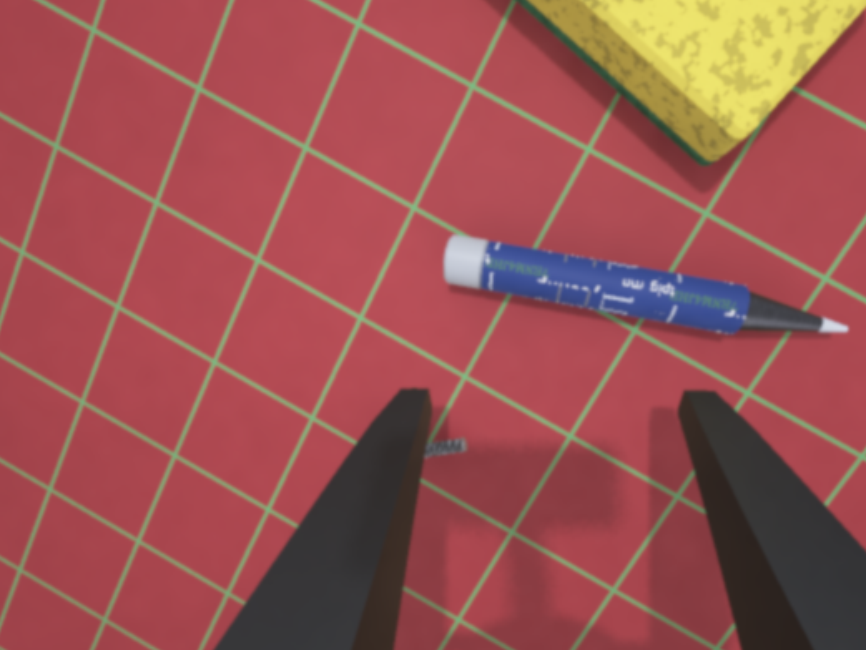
How should I move, left or right, to get my gripper in line with the marker?
(A) right
(B) left
A

Teleop check — nudging the hand 4 centimetres forward, would it still be short of the spot at (667, 39)?
(A) Yes
(B) No
A

How far sideways must you move the gripper to be aligned with the spot at (309, 339)?
(A) right 10.0 centimetres
(B) left 10.0 centimetres
B

Give me the side offset to the spot at (564, 125), measured from the fingertips.
Right 0.4 centimetres.

Forward distance along the approach axis, fingertips to the marker?
(A) 2.5 centimetres
(B) 5.5 centimetres
(C) 3.7 centimetres
(D) 8.2 centimetres
C

After going 6 centimetres forward, am I still short of the spot at (564, 125)?
(A) No
(B) Yes
B

